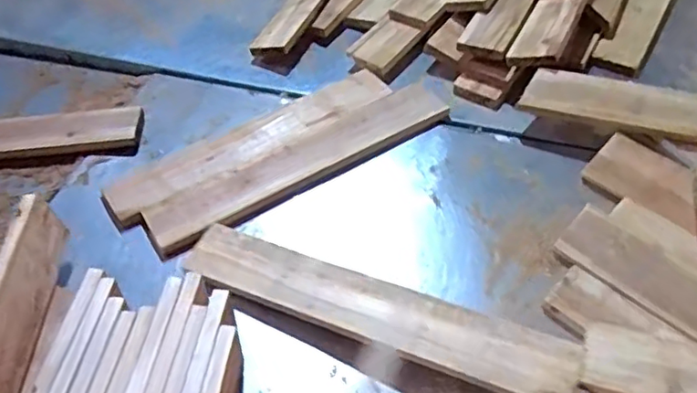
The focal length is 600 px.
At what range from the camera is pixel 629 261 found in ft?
2.470

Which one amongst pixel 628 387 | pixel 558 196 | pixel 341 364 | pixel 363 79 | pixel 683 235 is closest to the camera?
pixel 628 387

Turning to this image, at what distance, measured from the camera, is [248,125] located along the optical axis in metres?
0.943

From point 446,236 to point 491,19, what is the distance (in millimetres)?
425

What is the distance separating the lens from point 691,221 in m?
0.784

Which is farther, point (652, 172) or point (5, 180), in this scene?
point (5, 180)

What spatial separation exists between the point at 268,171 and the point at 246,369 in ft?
0.959

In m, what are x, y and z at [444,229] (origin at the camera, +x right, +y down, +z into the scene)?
(0.132, 0.046, 0.830)

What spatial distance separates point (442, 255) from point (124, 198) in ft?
1.453

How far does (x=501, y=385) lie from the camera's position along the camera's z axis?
63.7 cm

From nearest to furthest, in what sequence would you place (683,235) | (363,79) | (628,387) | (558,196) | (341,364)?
(628,387) < (341,364) < (683,235) < (558,196) < (363,79)

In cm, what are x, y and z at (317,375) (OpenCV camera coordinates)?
(-3.6, 20.3, 69.0)

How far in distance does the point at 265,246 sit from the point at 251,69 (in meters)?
0.414

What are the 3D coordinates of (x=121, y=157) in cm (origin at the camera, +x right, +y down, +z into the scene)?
(-34.6, -5.9, 92.3)

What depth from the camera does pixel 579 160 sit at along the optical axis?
0.916 metres

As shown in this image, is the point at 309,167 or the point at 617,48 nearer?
the point at 309,167

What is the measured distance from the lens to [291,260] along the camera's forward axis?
0.759 m

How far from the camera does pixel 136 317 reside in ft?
2.162

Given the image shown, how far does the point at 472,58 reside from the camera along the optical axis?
1007 mm

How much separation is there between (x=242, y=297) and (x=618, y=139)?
576 millimetres

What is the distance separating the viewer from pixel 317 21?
1.106 m

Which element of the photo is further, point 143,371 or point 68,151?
point 68,151

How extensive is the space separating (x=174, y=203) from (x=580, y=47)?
72.3 cm
